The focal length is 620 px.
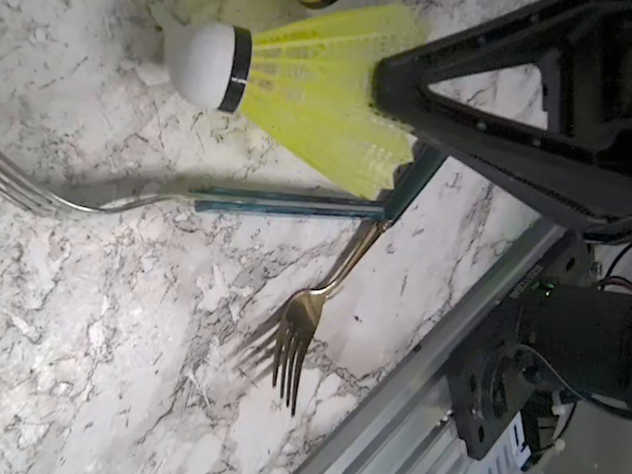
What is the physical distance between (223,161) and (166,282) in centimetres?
5.1

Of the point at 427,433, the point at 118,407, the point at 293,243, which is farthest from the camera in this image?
the point at 427,433

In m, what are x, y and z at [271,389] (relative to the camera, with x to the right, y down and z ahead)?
(-0.022, 0.064, 0.277)

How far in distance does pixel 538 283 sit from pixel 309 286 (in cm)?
20.8

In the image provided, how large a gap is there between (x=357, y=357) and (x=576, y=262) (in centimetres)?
23.2

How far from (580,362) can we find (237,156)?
0.265 metres

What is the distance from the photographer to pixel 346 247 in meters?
0.308

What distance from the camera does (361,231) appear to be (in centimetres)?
31.6

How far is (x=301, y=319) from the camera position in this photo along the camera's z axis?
285 millimetres

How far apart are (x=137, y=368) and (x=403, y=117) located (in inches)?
4.89

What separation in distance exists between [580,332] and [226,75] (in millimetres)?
303

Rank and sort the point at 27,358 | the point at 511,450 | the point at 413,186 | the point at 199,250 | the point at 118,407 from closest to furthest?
the point at 27,358 < the point at 118,407 < the point at 199,250 < the point at 413,186 < the point at 511,450

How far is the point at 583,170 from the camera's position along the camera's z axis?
0.586 ft

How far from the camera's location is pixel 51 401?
19.6 centimetres

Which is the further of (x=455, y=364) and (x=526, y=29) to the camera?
(x=455, y=364)

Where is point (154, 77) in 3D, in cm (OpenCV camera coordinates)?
(-5.9, -5.4, 21.5)

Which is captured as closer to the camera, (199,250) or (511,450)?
(199,250)

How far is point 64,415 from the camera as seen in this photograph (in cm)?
20.0

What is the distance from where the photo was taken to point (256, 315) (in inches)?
10.45

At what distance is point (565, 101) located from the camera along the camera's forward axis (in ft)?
0.640

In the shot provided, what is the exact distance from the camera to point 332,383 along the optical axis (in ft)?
1.013

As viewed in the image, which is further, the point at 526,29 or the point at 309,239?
the point at 309,239

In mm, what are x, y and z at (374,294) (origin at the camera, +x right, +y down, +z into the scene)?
(27, 27, 329)
